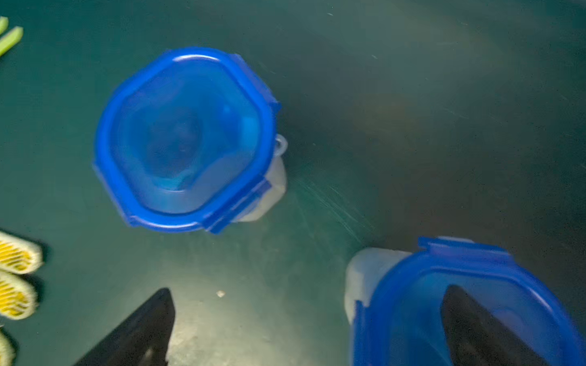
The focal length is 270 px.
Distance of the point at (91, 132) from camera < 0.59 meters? yes
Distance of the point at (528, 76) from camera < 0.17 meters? no
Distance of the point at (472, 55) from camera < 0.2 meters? no
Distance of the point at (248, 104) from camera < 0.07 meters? no
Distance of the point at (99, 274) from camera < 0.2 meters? no
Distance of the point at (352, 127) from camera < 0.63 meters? yes
